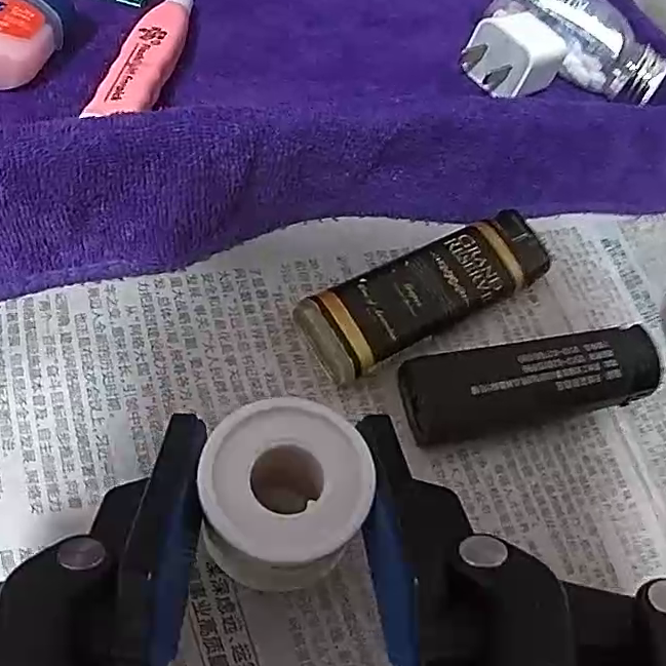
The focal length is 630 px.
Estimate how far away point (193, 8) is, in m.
0.212
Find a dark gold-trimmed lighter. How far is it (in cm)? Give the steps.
Position in the image: (422, 295)
Opposite edges: (405, 254), (442, 329)
Size in the image = sqrt((442 - 405)**2 + (329 - 254)**2) = 84 px
True size ~ 2.1 cm
Depth = focal length * true size / size in the image = 630 * 2.1 / 84 = 15.8 cm
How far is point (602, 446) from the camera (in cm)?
14.9
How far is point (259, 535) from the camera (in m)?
0.091
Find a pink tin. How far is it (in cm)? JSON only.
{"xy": [1, 38], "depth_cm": 15.9}
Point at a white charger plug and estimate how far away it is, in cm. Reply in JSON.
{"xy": [509, 54], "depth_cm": 20.9}
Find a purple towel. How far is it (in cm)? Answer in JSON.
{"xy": [288, 136], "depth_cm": 14.1}
